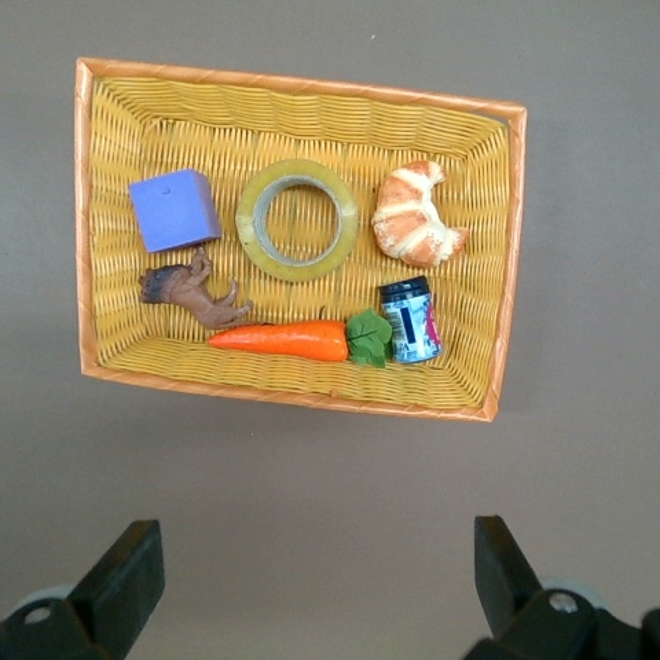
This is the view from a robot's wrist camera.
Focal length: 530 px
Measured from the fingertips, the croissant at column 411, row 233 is 0.36 metres away.
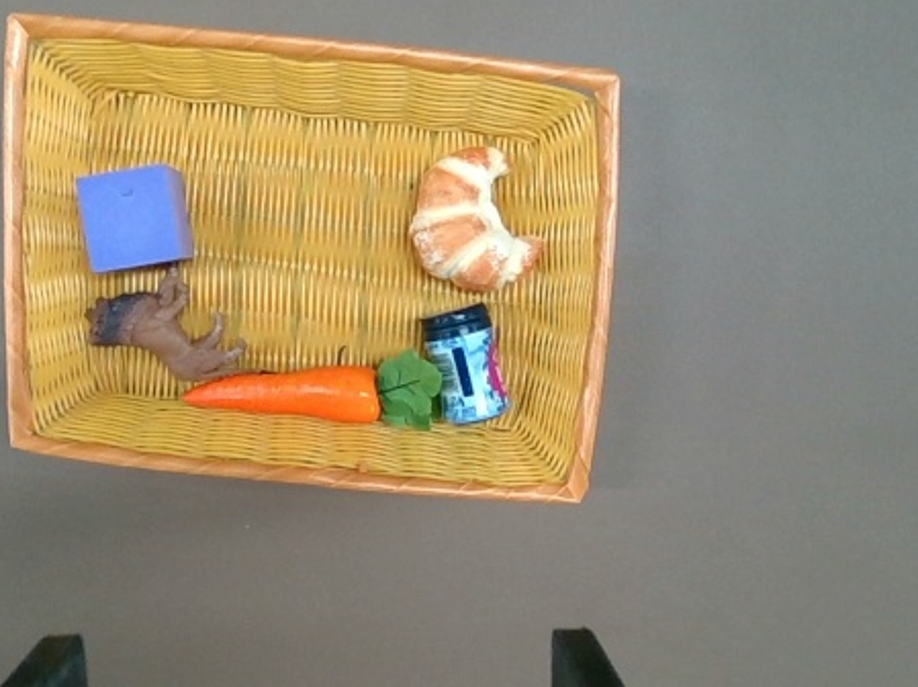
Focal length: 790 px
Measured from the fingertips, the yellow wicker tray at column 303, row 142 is 0.44 metres away.
